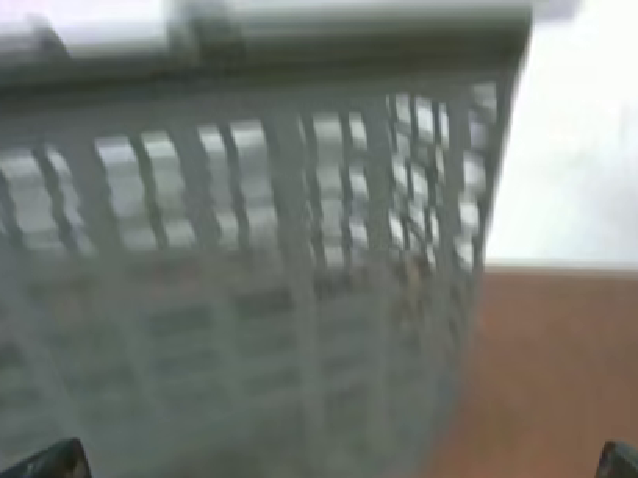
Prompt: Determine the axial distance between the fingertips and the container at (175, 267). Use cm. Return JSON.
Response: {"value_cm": 10.5}

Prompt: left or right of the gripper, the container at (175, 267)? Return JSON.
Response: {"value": "left"}

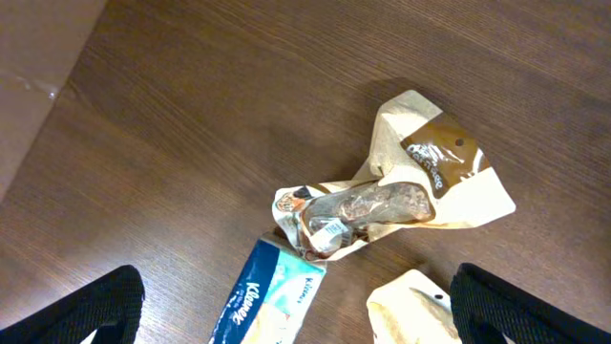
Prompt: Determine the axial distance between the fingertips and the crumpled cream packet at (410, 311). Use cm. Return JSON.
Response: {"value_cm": 13.9}

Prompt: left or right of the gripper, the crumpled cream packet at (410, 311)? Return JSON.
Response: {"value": "right"}

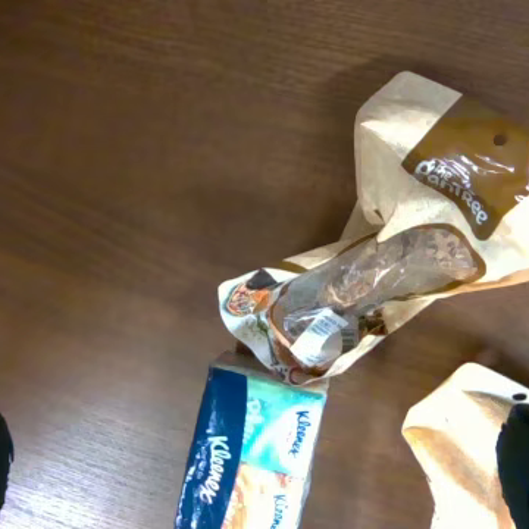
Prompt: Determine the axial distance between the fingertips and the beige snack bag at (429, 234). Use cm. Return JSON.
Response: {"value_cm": 17.6}

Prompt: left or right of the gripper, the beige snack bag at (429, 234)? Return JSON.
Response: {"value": "right"}

